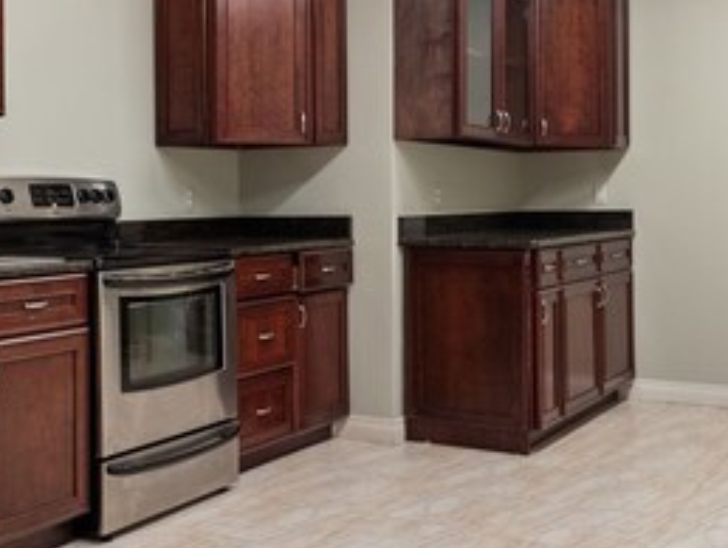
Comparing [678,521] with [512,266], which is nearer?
[678,521]

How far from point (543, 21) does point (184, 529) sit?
3300mm

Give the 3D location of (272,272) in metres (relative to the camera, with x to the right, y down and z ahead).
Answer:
(-0.39, -0.01, 4.61)

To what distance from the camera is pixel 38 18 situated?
13.5 feet

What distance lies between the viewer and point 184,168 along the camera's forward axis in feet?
16.4

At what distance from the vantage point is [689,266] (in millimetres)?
5989

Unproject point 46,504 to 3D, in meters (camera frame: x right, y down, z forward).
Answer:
(-0.97, 0.69, 3.36)

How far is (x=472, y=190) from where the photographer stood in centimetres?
591

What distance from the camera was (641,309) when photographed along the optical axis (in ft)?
20.2

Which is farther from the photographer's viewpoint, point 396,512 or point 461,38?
point 461,38

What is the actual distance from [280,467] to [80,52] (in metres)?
1.88

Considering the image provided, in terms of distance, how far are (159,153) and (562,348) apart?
202 cm

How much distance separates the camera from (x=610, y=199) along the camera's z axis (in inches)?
244

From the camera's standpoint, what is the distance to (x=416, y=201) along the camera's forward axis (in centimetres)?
528

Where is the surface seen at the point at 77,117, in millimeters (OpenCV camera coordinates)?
(-1149, -628, 4352)

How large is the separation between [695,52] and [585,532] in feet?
10.1

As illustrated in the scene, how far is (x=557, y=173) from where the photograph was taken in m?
6.38

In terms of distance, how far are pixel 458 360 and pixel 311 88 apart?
1.37 meters

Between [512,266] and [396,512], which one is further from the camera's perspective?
[512,266]

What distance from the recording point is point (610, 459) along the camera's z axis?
4.85 metres

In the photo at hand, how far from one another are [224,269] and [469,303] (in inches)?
52.0
